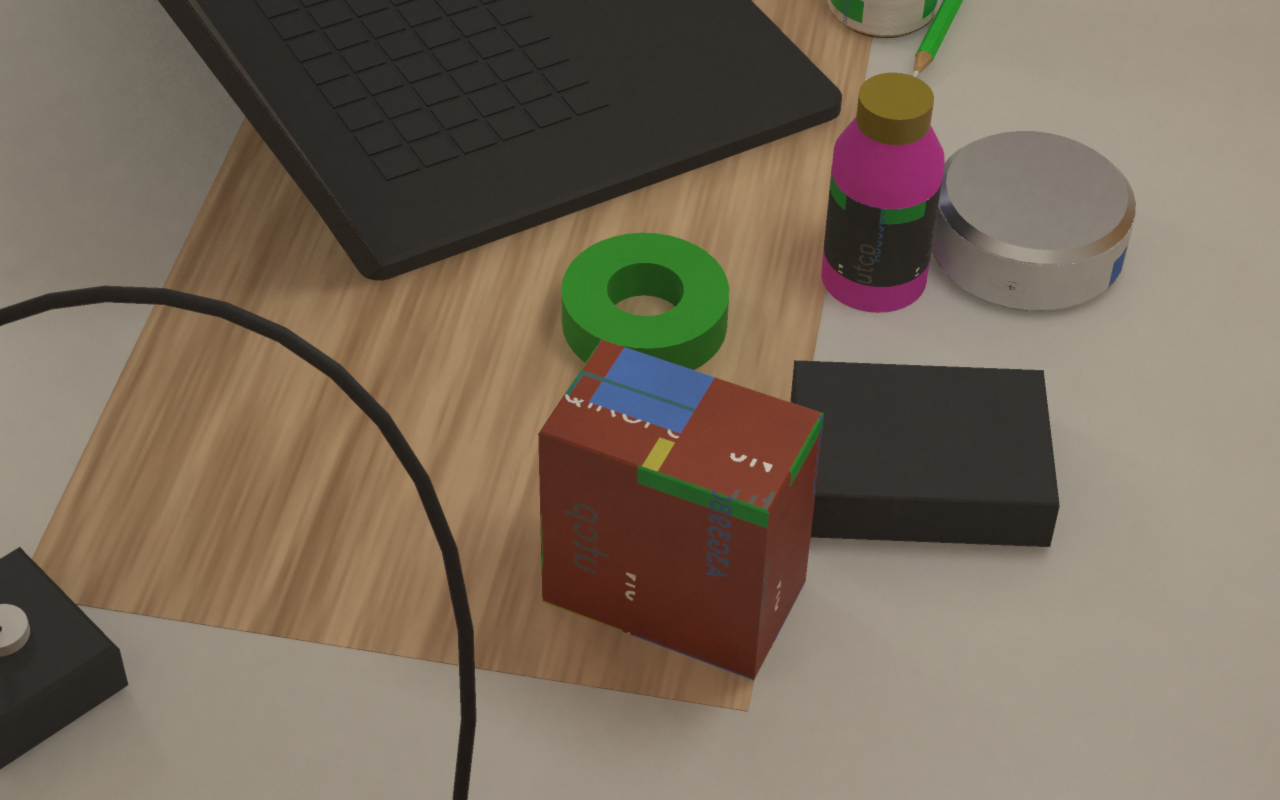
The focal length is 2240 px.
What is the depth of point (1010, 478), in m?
0.852
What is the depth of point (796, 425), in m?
0.775
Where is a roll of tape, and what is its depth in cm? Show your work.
Location: (653, 276)
Opposite edges: (561, 294), (728, 305)
Apparent span = √((728 - 561)² + (305 - 294)²) = 167 px
Actual span ≈ 6.9 cm
Distance from the camera = focal length · actual span / apparent span = 2240 · 6.9 / 167 = 92.6 cm
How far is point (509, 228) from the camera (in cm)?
97.4
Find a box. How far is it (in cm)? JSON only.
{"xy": [677, 506], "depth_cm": 76.6}
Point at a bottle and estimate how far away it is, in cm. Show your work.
Location: (883, 197)
Opposite edges: (867, 311), (900, 73)
Apparent span = √((900 - 867)² + (311 - 73)²) = 240 px
Actual span ≈ 10.5 cm
Distance from the camera = focal length · actual span / apparent span = 2240 · 10.5 / 240 = 98.0 cm
